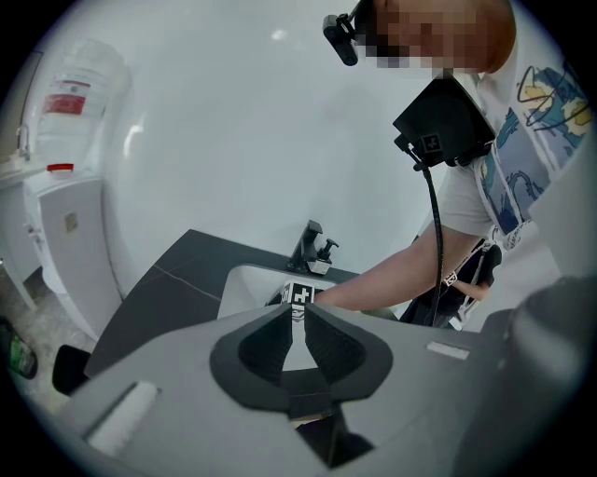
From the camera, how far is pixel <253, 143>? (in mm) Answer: about 373 mm
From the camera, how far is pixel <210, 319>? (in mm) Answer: about 220 mm
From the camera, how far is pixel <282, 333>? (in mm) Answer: about 89 mm
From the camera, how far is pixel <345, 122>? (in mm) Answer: about 395 mm
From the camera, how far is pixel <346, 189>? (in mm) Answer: about 501 mm
